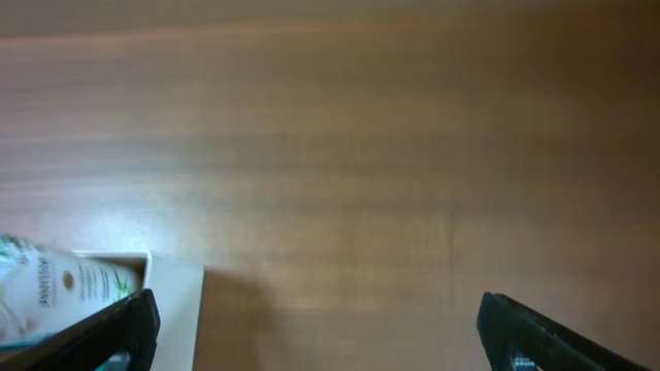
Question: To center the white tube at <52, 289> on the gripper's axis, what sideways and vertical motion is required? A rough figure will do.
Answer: You'd move 18 cm to the left and 8 cm down.

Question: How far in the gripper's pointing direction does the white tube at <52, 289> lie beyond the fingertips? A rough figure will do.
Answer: 10 cm forward.

